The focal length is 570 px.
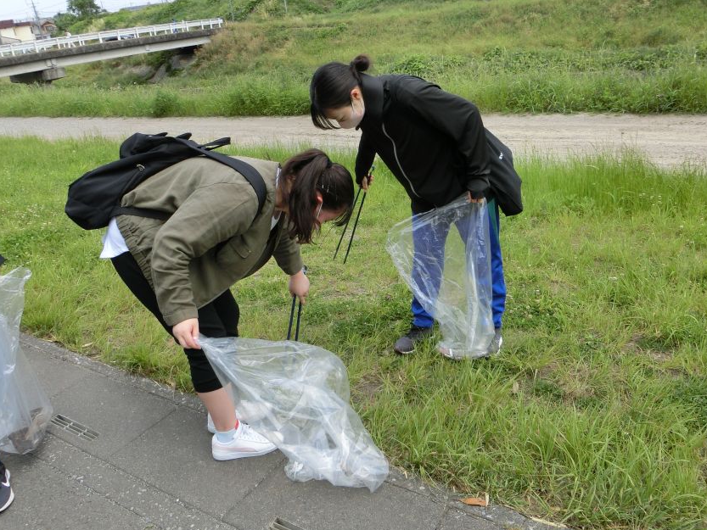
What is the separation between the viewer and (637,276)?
347 centimetres

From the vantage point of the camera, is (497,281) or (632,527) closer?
(632,527)

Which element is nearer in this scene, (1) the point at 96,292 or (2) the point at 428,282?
(2) the point at 428,282

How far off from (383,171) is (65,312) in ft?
13.0

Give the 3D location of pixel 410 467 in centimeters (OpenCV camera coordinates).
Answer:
(22, 80, 224)

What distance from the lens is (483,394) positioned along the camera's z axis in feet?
8.27

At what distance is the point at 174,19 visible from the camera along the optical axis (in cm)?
4369

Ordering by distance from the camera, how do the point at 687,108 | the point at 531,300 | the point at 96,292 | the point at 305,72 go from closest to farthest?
the point at 531,300
the point at 96,292
the point at 687,108
the point at 305,72

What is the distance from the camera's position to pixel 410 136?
8.46ft

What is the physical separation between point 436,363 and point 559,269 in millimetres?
1425

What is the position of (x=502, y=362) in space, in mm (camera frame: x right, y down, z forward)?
(730, 481, 2832)

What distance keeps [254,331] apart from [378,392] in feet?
3.13

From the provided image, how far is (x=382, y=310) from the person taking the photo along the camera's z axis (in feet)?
11.3

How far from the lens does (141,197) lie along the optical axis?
6.65 feet

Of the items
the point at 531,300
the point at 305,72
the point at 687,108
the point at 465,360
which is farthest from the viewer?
the point at 305,72

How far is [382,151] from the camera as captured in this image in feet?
9.06

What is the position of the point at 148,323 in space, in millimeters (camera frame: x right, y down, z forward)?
(-1261, 362, 3501)

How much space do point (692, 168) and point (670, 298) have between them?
269 cm

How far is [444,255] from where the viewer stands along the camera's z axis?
2930 millimetres

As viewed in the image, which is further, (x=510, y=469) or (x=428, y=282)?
(x=428, y=282)

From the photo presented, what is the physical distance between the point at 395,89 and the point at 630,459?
1.72m

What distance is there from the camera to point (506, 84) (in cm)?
1192

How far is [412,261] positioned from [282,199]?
1112 millimetres
